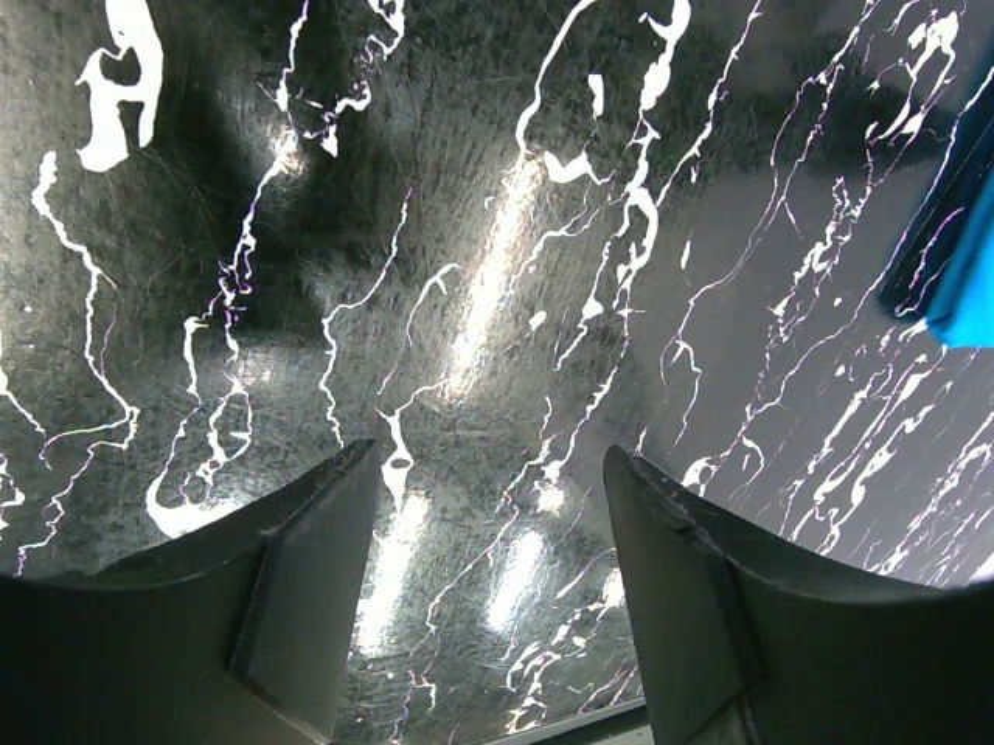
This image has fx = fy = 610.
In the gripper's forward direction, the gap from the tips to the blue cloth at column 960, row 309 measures 13cm.
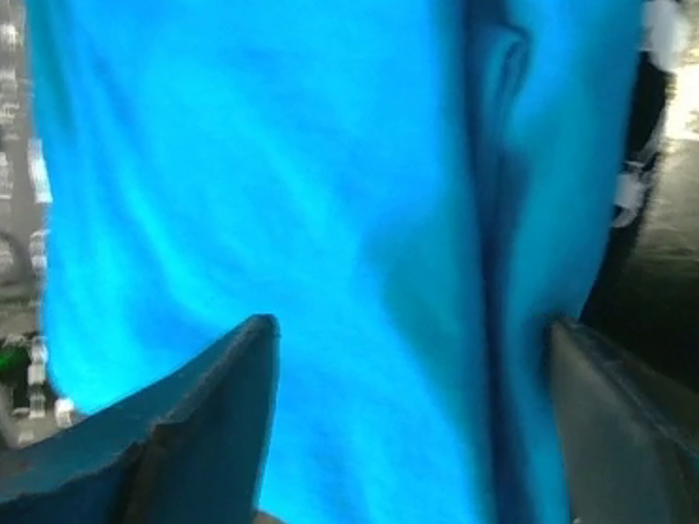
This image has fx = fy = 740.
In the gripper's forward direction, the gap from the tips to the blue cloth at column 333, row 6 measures 5cm.
